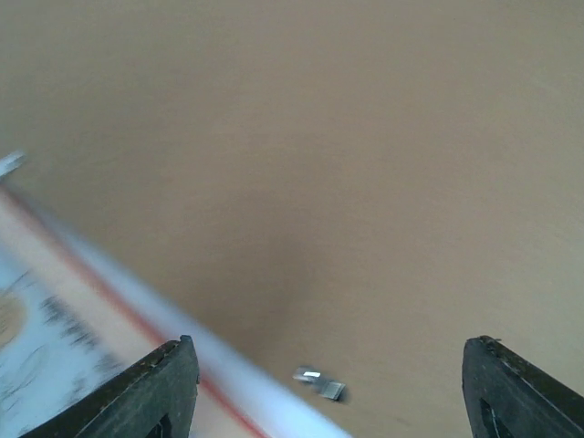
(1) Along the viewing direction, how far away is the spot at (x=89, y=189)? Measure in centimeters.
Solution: Depth: 20.7 centimeters.
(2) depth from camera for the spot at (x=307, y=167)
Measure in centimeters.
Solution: About 20.5 centimeters.
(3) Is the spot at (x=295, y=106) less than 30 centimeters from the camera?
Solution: Yes.
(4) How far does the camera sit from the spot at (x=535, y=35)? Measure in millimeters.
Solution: 215 millimeters from the camera.
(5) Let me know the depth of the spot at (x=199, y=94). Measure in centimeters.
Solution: It's about 21.9 centimeters away.
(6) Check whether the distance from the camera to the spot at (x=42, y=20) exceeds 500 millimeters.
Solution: No.
